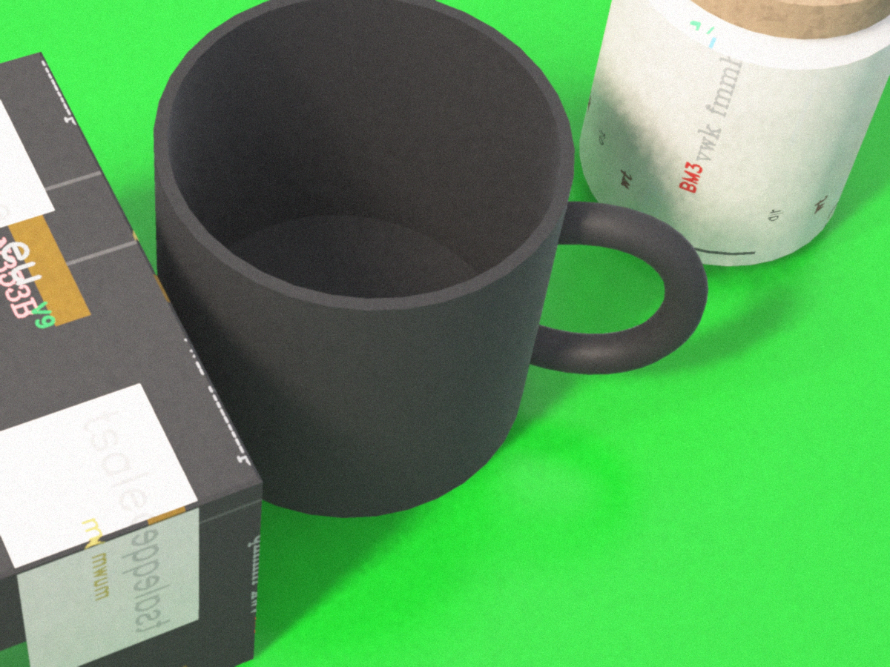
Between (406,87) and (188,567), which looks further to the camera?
(406,87)

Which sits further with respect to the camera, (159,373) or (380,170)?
(380,170)

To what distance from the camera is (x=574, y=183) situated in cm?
55.7

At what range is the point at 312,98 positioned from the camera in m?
0.498

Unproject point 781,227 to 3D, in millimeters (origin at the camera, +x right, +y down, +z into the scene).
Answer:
(86, -27, 528)

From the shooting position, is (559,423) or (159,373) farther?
(559,423)

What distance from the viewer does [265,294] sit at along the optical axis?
1.391 feet

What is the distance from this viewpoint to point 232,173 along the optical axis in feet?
1.654

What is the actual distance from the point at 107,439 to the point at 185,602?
0.044 metres

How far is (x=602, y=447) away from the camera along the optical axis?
50.8cm

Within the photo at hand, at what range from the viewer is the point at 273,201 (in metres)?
0.525

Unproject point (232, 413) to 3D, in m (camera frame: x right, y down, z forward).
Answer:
(-0.048, 0.018, 0.467)

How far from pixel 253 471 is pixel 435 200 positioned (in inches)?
5.50

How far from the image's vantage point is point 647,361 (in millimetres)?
489

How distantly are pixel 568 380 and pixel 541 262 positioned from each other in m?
0.081

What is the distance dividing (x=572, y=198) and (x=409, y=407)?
0.120 meters

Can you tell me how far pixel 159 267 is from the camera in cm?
46.6
